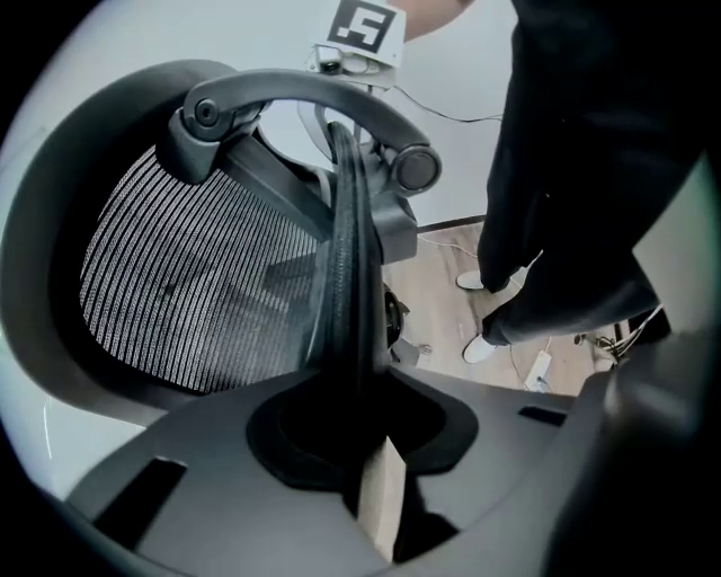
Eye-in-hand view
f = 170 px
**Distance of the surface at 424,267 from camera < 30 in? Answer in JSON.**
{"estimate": false}

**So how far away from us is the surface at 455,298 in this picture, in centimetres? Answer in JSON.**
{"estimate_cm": 108.9}

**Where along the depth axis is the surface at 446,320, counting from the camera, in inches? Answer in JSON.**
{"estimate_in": 41.3}

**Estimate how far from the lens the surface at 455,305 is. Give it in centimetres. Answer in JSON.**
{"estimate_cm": 106.7}

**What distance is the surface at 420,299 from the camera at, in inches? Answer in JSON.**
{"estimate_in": 45.5}

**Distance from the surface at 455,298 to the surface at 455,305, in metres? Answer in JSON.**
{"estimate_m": 0.058}

